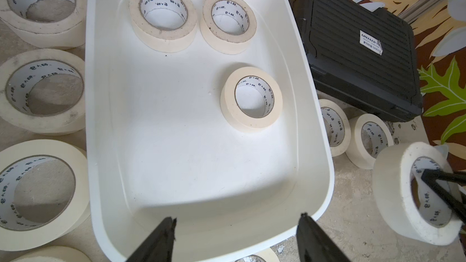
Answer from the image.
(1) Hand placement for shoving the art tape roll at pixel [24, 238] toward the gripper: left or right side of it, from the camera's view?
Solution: left
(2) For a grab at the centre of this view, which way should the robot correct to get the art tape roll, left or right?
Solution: left
